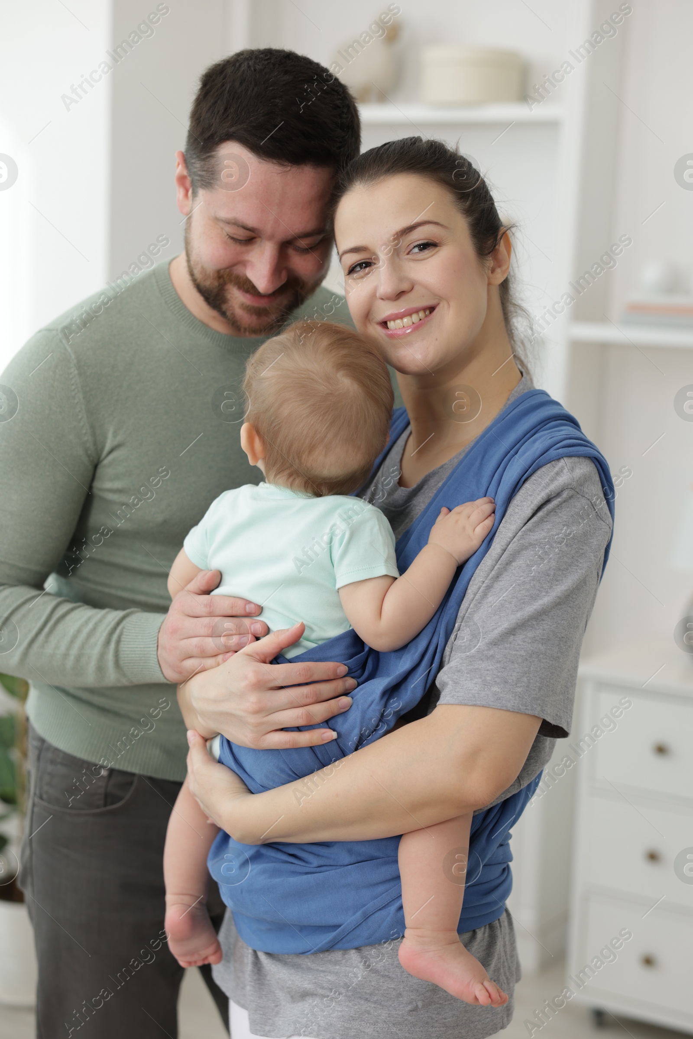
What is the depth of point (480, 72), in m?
2.621
